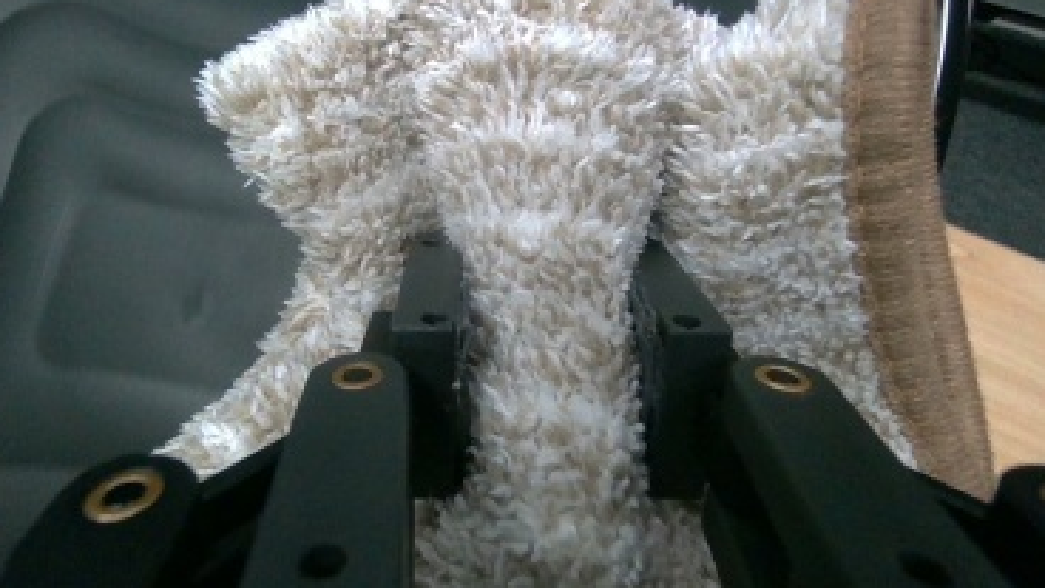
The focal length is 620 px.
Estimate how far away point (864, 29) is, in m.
0.10
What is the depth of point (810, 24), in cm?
10.2
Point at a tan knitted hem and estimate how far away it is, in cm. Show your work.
Pixel: (904, 262)
Edges: (852, 238), (942, 227)
Size in pixels = √((942 - 852)² + (238 - 227)²) = 91 px
Physical size ≈ 1.4 cm
Distance = focal length × physical size / size in pixels = 620 × 1.4 / 91 = 9.5 cm
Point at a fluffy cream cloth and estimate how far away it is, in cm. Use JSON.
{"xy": [498, 100], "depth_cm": 10.4}
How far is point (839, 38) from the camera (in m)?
0.10
